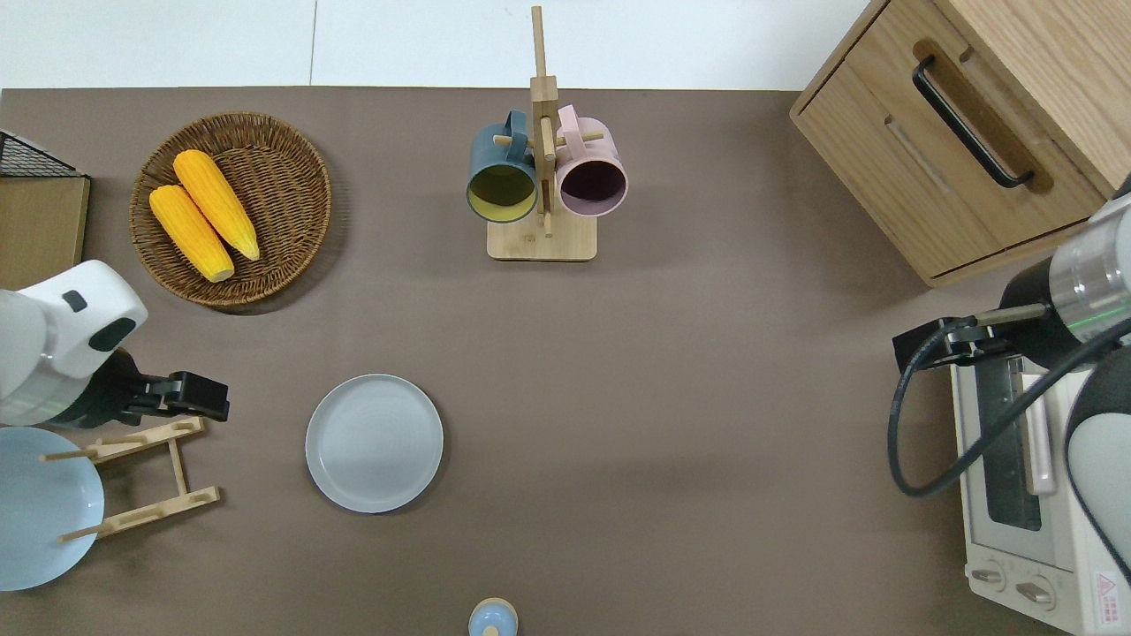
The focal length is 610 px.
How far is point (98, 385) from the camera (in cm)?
47.8
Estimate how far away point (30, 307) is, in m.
0.424
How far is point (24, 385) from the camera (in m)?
0.415
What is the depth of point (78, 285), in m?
0.458
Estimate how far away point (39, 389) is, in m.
0.426
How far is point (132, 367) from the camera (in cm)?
51.4
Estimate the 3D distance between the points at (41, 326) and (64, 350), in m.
0.021
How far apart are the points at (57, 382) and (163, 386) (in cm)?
9.6
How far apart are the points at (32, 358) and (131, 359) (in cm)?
10.2
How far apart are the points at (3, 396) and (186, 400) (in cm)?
13.2
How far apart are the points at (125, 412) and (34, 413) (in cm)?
9.3
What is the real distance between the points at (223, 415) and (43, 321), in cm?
20.8
